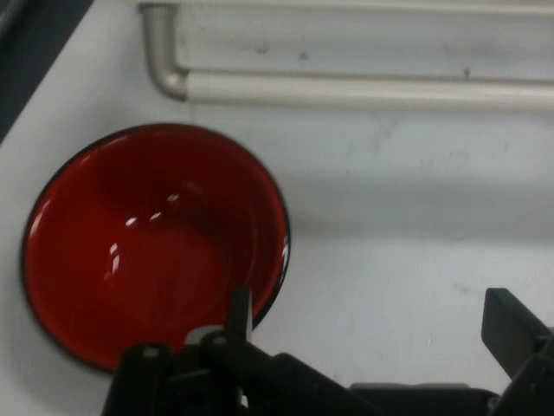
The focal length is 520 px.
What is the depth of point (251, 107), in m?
0.410
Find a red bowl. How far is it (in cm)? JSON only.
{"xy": [156, 248], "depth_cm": 36.1}
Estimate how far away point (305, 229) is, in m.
0.373
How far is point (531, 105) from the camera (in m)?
0.290
